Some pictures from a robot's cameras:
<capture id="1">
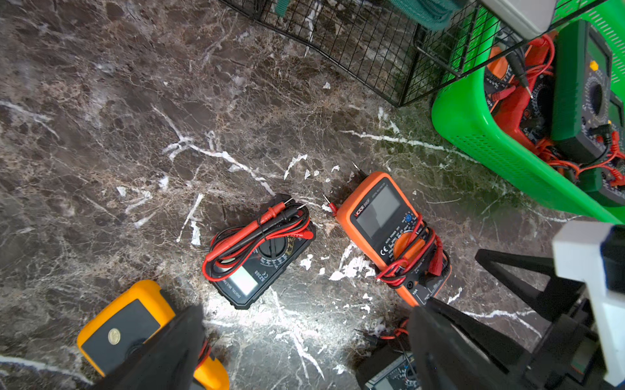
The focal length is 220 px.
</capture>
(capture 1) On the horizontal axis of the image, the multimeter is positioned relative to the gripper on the left.
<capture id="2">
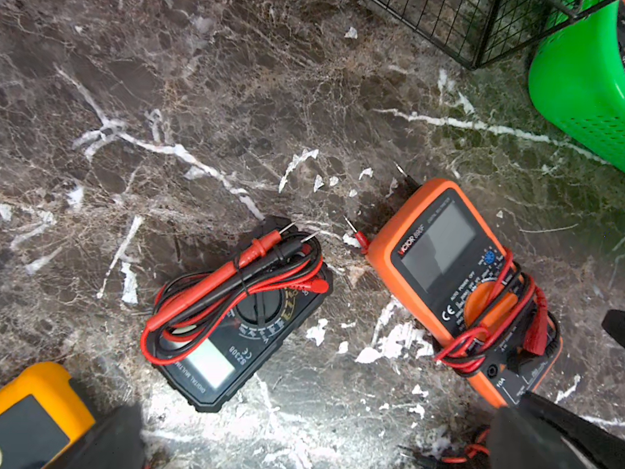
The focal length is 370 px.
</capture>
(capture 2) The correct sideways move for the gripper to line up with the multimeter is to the left.
